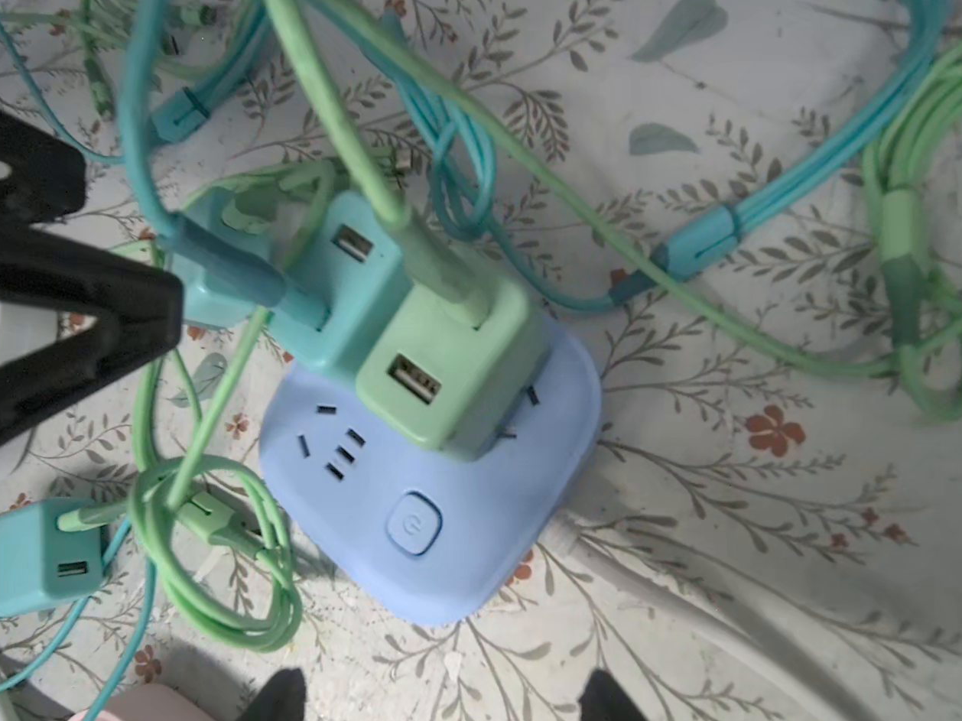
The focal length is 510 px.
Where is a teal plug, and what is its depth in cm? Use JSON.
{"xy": [43, 566], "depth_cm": 20.6}
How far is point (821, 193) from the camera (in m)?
0.159
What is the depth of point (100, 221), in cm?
26.1
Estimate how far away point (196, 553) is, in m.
0.218
